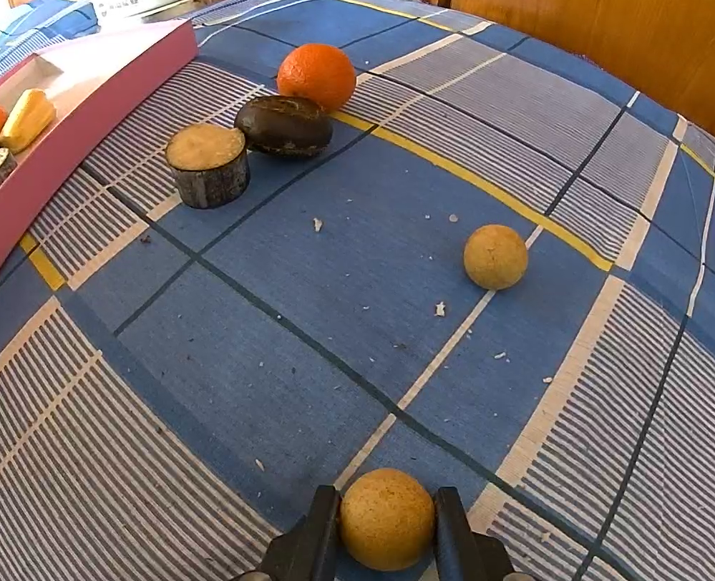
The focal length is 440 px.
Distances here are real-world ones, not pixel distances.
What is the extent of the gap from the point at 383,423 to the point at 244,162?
0.120 metres

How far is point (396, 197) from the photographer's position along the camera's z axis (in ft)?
0.609

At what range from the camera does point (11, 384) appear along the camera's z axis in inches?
5.14

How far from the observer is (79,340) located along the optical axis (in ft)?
0.469

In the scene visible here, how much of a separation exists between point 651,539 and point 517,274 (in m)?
0.106

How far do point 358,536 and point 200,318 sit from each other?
9.2 cm

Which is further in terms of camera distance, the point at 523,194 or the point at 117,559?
the point at 523,194

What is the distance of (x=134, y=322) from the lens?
0.148m

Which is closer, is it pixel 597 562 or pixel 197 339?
pixel 597 562

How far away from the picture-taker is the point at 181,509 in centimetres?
11.2

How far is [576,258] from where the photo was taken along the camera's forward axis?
6.71 inches

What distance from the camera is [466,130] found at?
215 millimetres

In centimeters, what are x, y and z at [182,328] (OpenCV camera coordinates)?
(-6.2, 1.1, 14.7)

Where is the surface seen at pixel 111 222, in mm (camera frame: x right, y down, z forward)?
(-111, -36, 177)

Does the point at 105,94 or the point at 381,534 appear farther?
the point at 105,94

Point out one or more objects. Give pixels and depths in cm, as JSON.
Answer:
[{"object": "tan ball", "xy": [388, 517], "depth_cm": 9.7}]

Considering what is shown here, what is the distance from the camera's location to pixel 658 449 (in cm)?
12.3

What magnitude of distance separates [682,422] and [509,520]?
3.34 inches
